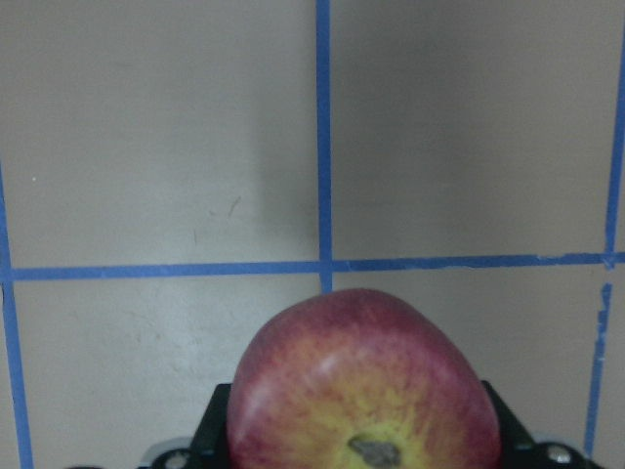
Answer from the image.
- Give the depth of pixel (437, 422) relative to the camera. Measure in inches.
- Pixel (437, 422) sits about 4.9 in away.
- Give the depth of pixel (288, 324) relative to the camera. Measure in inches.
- Pixel (288, 324) sits about 5.6 in away.
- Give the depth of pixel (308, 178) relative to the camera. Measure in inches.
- Pixel (308, 178) sits about 13.7 in away.
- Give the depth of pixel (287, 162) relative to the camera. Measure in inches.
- Pixel (287, 162) sits about 13.5 in away.
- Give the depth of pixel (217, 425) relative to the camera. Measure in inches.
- Pixel (217, 425) sits about 4.9 in away.
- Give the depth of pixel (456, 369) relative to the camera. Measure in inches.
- Pixel (456, 369) sits about 5.2 in away.
